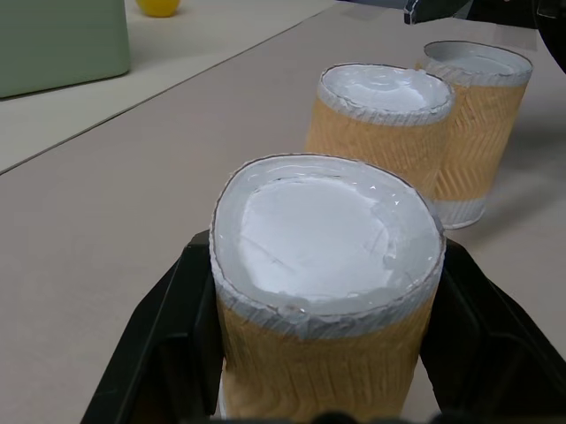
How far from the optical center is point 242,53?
1.409 ft

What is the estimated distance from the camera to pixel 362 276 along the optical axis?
0.209ft

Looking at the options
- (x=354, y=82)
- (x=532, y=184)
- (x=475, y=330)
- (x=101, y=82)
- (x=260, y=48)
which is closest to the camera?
(x=475, y=330)

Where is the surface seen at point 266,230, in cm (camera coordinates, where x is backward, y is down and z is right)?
(-7.3, 0.4, -0.4)

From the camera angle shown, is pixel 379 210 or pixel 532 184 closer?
pixel 379 210

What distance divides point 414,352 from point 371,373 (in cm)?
1.2

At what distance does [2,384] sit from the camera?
12.9 centimetres

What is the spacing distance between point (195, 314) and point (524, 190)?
0.251 m

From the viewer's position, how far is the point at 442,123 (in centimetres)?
13.5

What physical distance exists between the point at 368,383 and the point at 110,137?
27.6cm

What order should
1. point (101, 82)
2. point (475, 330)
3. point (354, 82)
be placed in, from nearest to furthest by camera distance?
point (475, 330) < point (354, 82) < point (101, 82)

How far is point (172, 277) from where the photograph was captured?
2.85 inches

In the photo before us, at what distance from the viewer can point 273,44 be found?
0.459 meters

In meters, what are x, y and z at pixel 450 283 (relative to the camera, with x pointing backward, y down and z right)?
(-0.071, 0.015, 0.033)

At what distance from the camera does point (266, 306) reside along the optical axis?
5.8 centimetres

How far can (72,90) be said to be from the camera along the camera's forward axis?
0.333 meters

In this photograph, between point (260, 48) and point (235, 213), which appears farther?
point (260, 48)

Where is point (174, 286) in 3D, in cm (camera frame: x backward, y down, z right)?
(-6.9, 1.5, -2.2)

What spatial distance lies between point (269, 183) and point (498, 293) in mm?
53

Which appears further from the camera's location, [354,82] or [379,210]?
[354,82]

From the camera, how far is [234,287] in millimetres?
61

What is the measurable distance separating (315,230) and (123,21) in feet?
1.192

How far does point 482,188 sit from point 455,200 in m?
0.016
